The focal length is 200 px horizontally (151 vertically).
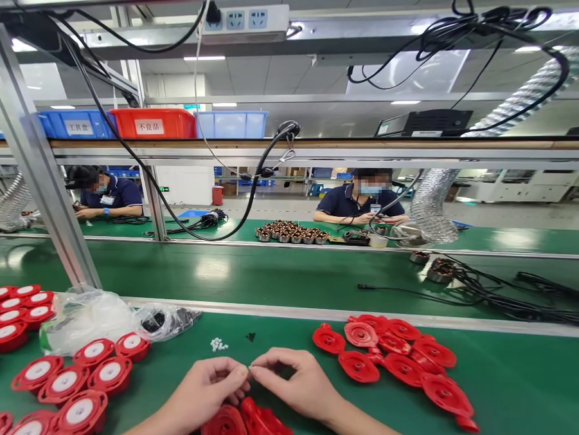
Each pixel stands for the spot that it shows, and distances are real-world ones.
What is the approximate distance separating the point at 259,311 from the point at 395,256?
750mm

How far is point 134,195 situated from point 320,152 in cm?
134.4

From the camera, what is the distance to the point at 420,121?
1.870 feet

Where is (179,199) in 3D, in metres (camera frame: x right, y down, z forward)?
(-2.241, -0.497, 3.787)

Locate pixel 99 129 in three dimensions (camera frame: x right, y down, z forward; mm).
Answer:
(-338, -212, 298)

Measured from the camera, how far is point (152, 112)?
0.304 m

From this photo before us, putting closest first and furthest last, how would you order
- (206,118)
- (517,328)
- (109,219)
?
1. (206,118)
2. (517,328)
3. (109,219)

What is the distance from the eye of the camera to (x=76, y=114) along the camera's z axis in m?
0.281

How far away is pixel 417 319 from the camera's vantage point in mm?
622

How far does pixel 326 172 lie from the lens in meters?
6.386

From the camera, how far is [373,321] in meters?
0.534

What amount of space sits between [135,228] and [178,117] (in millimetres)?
1085

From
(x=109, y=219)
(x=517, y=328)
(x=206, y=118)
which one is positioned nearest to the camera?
(x=206, y=118)

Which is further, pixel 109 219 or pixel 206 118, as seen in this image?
pixel 109 219

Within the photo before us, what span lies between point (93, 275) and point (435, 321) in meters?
0.888

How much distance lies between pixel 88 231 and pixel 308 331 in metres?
1.389

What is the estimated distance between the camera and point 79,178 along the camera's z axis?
92.8 cm

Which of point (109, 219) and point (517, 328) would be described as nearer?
point (517, 328)

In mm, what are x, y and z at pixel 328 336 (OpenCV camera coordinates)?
(75, 328, 455)

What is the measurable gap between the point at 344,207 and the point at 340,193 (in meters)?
0.126

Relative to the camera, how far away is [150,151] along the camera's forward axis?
34.5 centimetres

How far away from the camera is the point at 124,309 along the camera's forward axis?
0.380 metres
